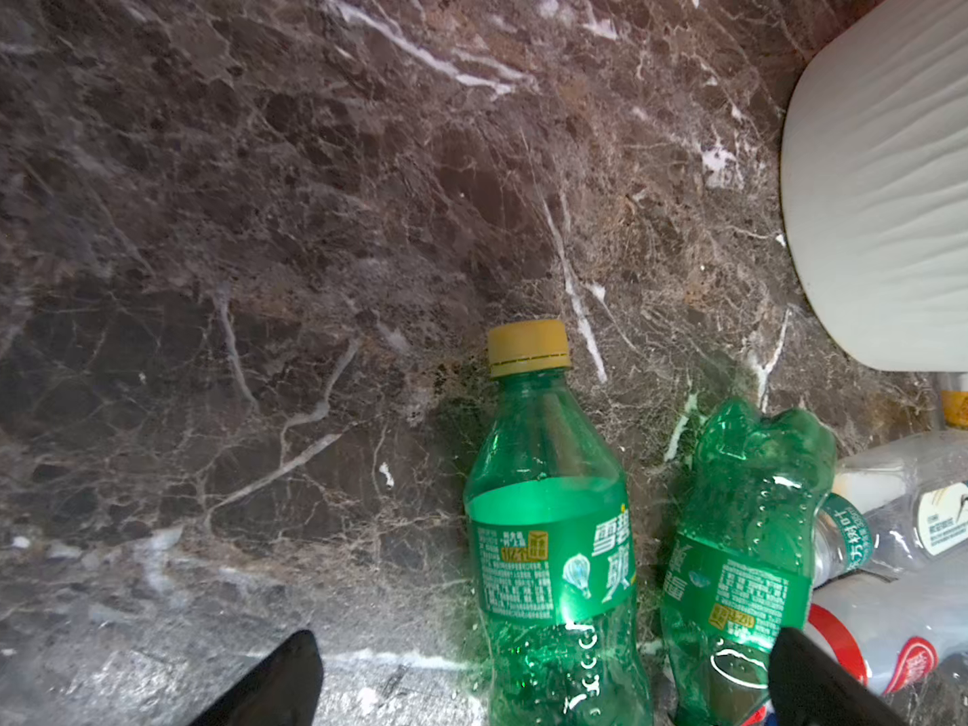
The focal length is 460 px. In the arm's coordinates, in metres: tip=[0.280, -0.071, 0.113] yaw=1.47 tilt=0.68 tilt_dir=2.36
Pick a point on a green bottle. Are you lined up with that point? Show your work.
Green bottle: pixel (551, 556)
Going straight down, the gripper lands at: (420, 539)
Gap right in the picture ≈ 0.027 m
Gap up in the picture ≈ 0.004 m
Picture right, in the arm's axes = (cos(yaw), sin(yaw)) = (cos(1.47), sin(1.47)) = (0.101, 0.995)
Picture up, in the arm's axes = (-sin(yaw), cos(yaw)) = (-0.995, 0.101)
Move = gap right × picture right + gap up × picture up = 0.027 × (0.101, 0.995) + 0.004 × (-0.995, 0.101) = (-0.001, 0.027) m
New position = tip + move = (0.280, -0.071) + (-0.001, 0.027) = (0.279, -0.044) m
Distance to move = √((-0.001)² + 0.027²) = 0.027 m
Lined up (within 0.02 m)? 0.027 ≥ 0.02, so no
